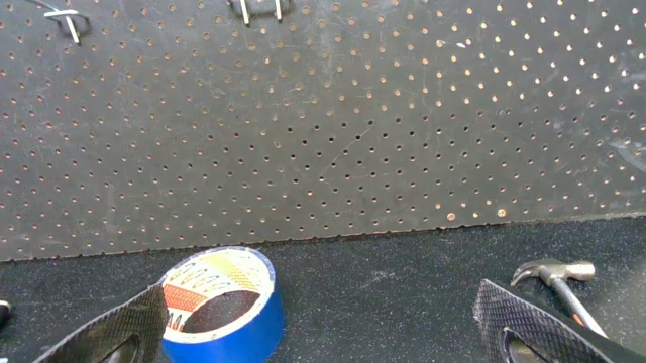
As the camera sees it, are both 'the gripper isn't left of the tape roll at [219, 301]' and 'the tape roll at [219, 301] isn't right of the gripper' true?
yes
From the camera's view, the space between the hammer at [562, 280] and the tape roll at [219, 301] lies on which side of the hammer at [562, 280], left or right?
left
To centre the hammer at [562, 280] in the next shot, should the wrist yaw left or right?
right
